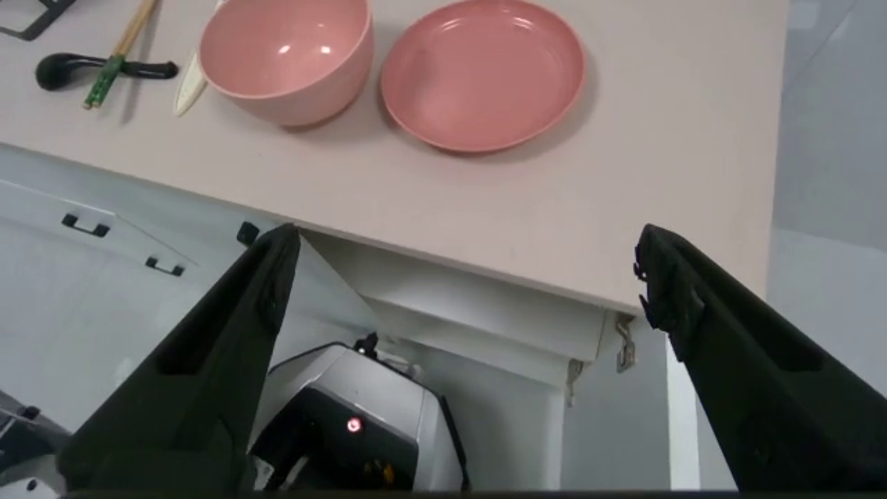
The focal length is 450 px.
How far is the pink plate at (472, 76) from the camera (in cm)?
37.4
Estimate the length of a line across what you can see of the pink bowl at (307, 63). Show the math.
Actual span ~ 13.6 cm
Edge pixels: (201, 63), (370, 63)
Apparent span = 370 - 201 = 169 px
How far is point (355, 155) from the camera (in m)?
0.377
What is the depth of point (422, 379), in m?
1.057
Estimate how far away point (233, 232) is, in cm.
50.5
